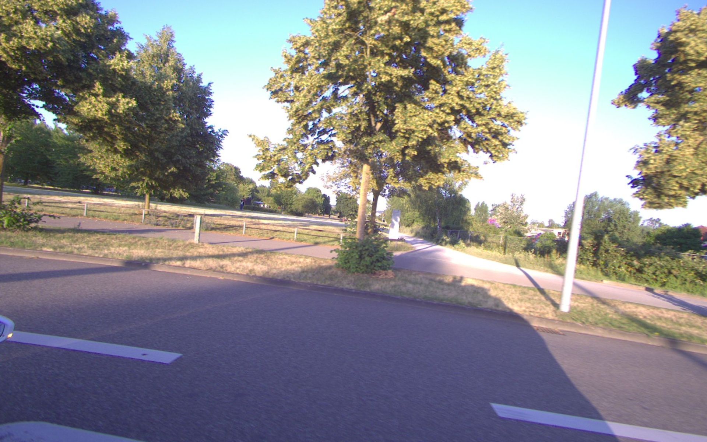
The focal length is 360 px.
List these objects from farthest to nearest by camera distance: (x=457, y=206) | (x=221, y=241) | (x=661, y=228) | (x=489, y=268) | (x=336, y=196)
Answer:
(x=661, y=228) → (x=457, y=206) → (x=336, y=196) → (x=489, y=268) → (x=221, y=241)

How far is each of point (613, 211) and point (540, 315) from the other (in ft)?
273

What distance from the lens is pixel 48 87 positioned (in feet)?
37.2

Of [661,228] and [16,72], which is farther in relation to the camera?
[661,228]

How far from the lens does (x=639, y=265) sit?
1915cm

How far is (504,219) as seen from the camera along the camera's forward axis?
7832cm

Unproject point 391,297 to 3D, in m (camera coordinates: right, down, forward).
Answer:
(0.77, 1.34, 7.64)

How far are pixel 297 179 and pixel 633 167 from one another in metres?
8.21

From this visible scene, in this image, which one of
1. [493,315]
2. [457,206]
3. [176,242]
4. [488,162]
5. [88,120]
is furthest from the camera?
[457,206]

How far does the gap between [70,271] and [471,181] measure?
30.4 feet

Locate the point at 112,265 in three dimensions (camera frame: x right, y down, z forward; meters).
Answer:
(-5.22, 0.72, 7.80)

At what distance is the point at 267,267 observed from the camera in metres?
9.21

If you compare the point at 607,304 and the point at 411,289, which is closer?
the point at 411,289

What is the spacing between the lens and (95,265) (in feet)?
24.9

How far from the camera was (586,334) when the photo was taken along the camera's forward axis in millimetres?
6968

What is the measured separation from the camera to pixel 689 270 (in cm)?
1806

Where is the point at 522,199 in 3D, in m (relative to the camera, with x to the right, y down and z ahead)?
(35.21, -6.30, 76.34)

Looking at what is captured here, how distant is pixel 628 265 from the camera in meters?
20.0

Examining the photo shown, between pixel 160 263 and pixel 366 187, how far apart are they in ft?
17.9

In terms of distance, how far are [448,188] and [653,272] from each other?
21.0 meters

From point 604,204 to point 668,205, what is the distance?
278 ft

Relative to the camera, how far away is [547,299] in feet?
33.2

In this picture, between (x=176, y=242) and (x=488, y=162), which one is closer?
(x=488, y=162)
